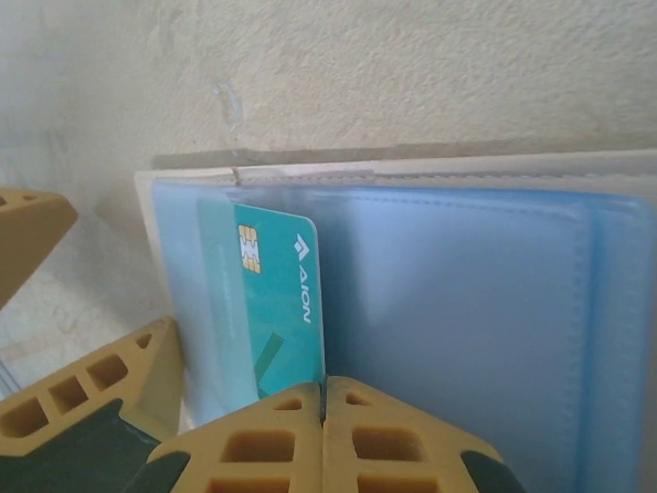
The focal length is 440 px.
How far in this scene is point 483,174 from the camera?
76mm

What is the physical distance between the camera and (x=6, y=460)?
4.22 inches

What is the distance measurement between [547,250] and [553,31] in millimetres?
33

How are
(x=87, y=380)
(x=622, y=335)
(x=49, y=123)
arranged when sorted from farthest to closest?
(x=49, y=123) > (x=87, y=380) > (x=622, y=335)

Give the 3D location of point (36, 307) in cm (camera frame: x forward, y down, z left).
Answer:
(33.3, 4.8, 22.7)

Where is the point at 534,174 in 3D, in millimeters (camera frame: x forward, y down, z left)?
(70, -12, -33)

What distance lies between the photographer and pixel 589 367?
0.211 ft

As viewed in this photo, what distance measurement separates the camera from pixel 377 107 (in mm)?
88

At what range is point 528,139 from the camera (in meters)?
0.070

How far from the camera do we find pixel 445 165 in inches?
3.17

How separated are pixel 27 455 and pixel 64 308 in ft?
0.643

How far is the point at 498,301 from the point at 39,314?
0.365 m

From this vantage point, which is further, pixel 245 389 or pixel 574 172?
pixel 245 389

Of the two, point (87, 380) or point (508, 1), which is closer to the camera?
point (508, 1)

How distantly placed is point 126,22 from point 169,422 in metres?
0.136

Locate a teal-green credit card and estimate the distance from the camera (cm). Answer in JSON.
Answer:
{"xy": [276, 302], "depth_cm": 10.6}

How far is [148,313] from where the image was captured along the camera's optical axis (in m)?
0.188

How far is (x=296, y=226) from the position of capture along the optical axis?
0.093 m
